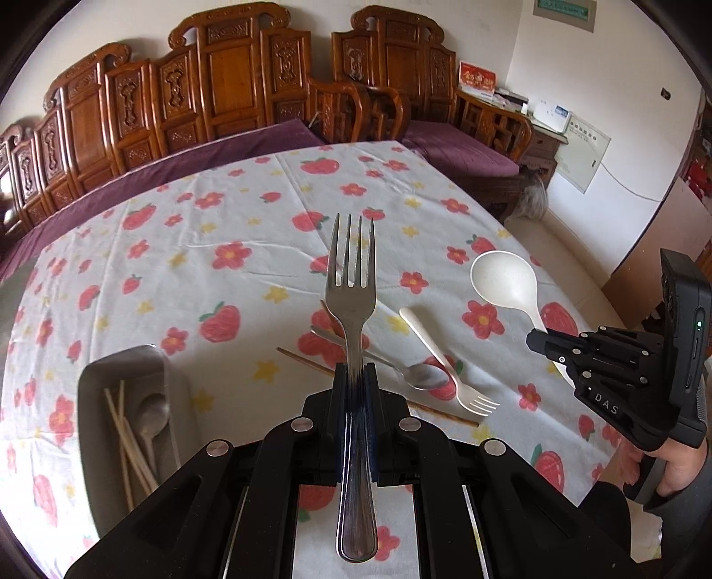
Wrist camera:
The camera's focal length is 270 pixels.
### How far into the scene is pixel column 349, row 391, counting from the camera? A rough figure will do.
11 cm

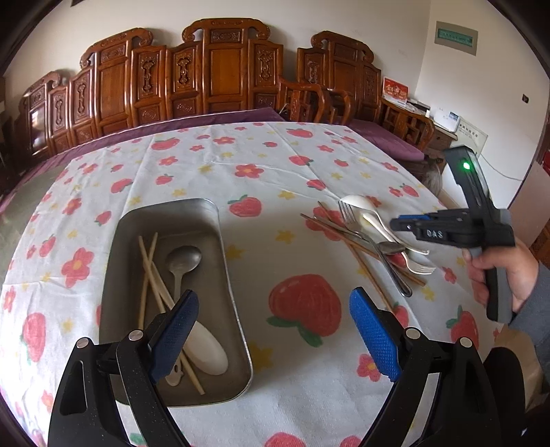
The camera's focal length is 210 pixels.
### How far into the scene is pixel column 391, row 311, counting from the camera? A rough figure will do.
21 cm

